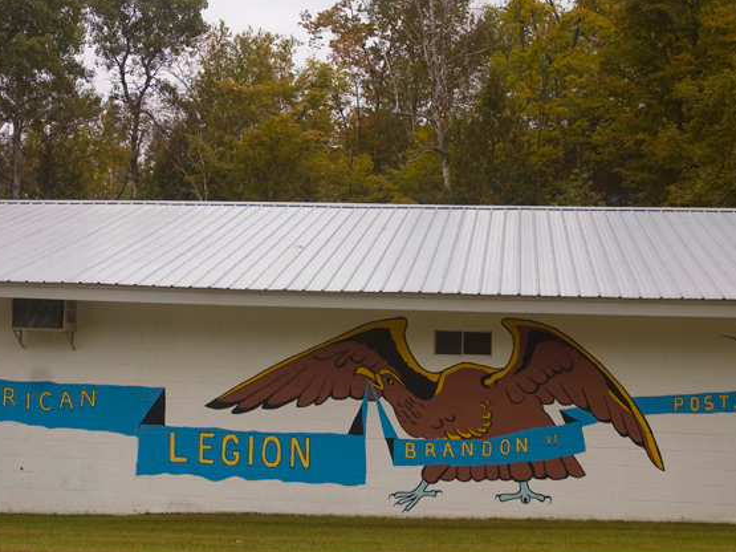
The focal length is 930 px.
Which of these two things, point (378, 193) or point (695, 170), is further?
point (378, 193)

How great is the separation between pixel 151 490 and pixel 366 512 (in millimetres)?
2519

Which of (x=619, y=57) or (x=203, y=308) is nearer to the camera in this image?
(x=203, y=308)

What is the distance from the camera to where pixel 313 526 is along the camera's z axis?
996 cm

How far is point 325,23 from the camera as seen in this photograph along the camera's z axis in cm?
3743

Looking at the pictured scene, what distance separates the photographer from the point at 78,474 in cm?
1081

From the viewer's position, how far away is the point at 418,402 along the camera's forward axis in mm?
10542

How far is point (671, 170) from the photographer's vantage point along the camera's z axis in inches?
1091

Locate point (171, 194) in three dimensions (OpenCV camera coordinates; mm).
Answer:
(-7595, -3158, 35711)

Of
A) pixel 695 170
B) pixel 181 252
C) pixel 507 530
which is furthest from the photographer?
pixel 695 170

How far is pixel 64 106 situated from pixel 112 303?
91.8 ft

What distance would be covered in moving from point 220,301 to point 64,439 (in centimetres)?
267

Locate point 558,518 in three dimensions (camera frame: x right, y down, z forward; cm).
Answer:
(210, 266, 1035)

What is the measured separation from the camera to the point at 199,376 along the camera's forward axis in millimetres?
10821

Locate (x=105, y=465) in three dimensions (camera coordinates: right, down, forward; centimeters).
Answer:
(-309, 222, 1080)

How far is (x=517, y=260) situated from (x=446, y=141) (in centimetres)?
1992

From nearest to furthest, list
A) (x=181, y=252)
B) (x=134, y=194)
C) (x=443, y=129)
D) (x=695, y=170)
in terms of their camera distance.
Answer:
1. (x=181, y=252)
2. (x=695, y=170)
3. (x=443, y=129)
4. (x=134, y=194)

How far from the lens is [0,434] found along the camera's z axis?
10952 mm

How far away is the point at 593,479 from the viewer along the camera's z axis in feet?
34.0

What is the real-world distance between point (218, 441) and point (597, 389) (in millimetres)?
4334

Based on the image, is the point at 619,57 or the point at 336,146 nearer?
the point at 619,57

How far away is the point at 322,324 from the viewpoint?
35.2 feet

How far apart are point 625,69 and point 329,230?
19.3 meters
